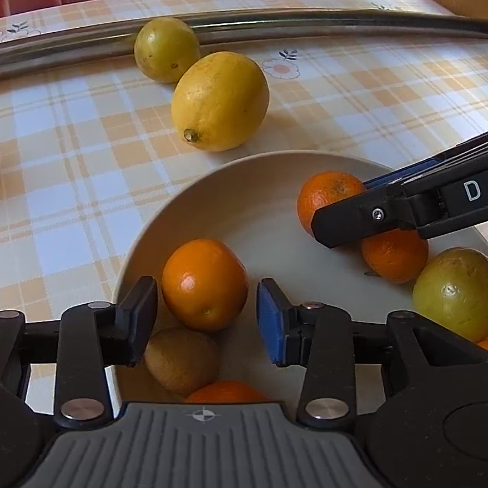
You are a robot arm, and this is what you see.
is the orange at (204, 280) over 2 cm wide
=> Yes
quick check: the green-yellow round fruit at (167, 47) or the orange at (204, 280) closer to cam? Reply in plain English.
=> Between the orange at (204, 280) and the green-yellow round fruit at (167, 47), the nearer to the camera turns out to be the orange.
